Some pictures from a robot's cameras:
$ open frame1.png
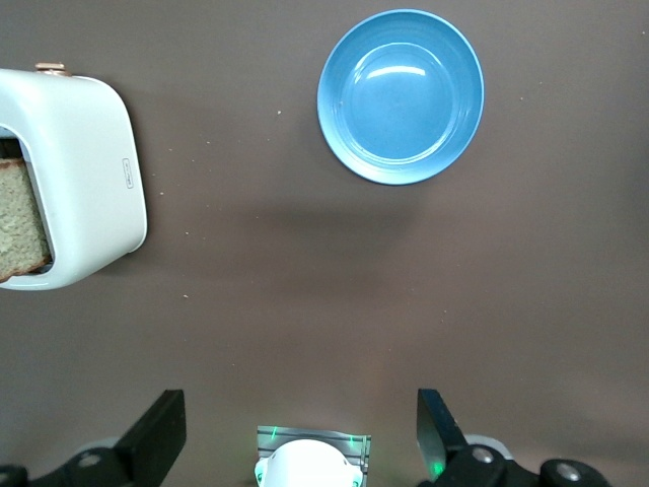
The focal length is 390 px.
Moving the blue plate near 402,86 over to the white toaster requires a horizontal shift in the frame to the left.
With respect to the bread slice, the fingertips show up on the right side of the frame.
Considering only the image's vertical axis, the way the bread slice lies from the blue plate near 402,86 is down.
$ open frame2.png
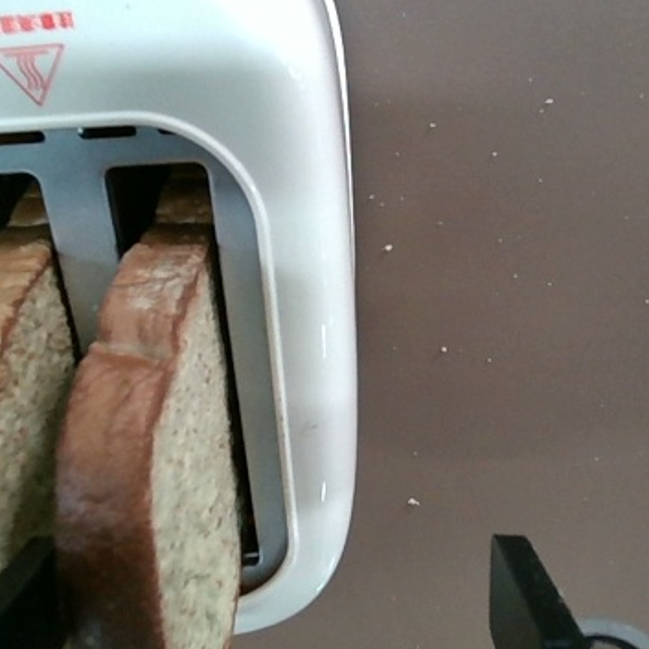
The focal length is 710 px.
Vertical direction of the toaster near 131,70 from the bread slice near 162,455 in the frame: up
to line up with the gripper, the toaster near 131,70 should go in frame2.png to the right.
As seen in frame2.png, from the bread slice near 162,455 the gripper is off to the right.
